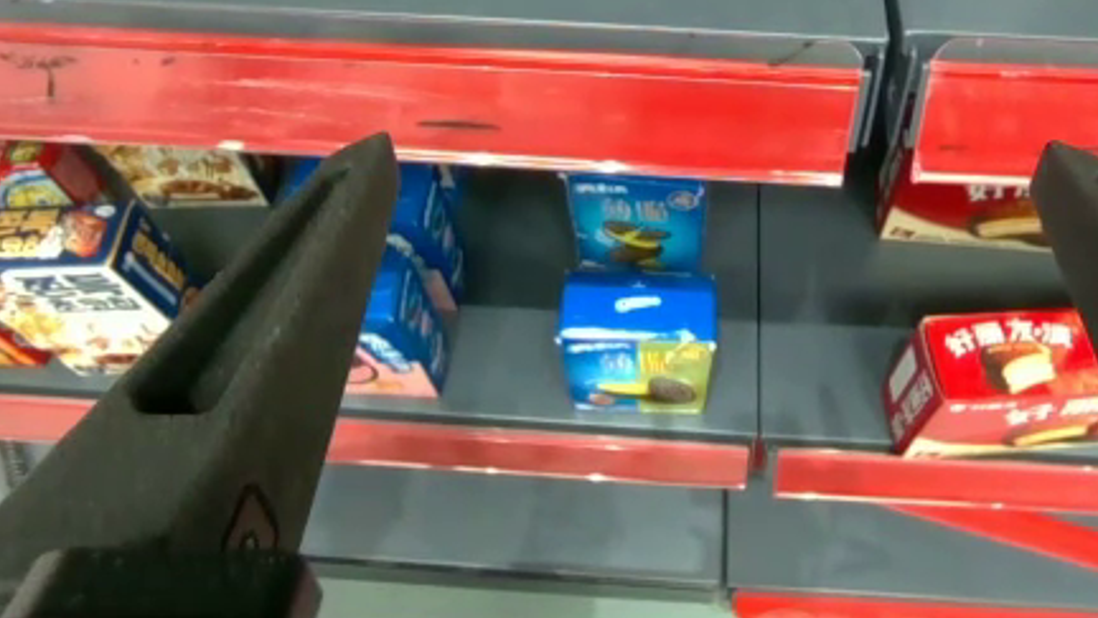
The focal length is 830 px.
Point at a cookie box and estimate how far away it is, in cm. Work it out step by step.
Pixel: (634, 319)
Opposite edges: (557, 340), (715, 345)
Size in pixels = sqrt((715 - 557)^2 + (345 - 340)^2) = 158 px
True size ≈ 9.7 cm
Depth = focal length * true size / size in pixels = 830 * 9.7 / 158 = 51.0 cm
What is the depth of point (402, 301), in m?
0.514
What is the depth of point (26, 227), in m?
0.499
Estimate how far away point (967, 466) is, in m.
0.585
